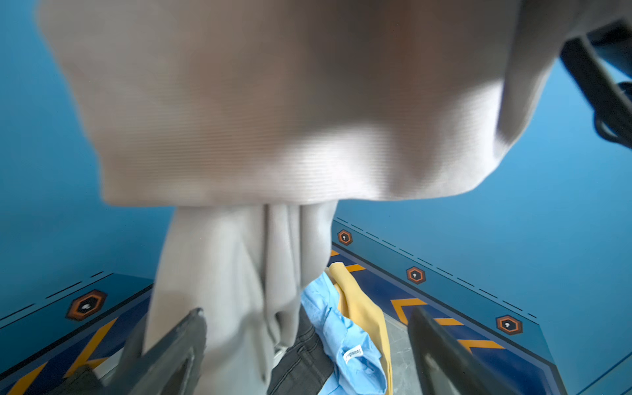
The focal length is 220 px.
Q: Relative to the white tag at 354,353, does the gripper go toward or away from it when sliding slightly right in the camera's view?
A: toward
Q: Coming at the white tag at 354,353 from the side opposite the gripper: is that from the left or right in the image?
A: right
